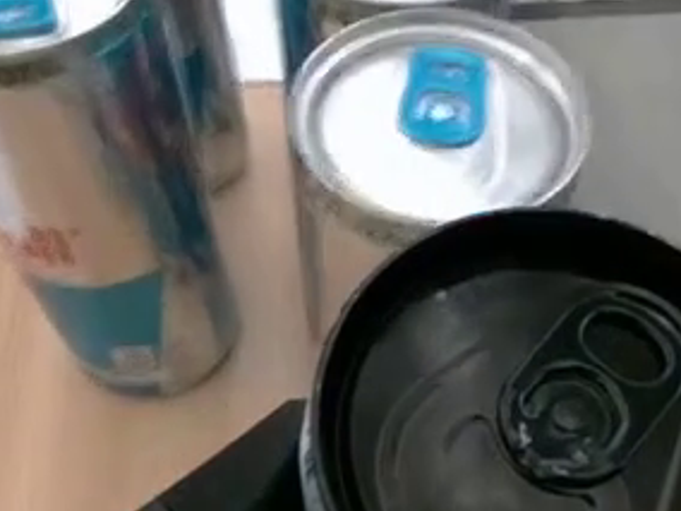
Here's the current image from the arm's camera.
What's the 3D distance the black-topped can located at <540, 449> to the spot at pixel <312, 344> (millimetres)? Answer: 185 mm.
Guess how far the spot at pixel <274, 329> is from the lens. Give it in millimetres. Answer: 264 mm.
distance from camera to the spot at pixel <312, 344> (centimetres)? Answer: 26.0 cm.
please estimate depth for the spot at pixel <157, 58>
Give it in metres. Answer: 0.168 m.
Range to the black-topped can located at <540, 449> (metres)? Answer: 0.077 m.
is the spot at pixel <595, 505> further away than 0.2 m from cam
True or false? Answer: False.
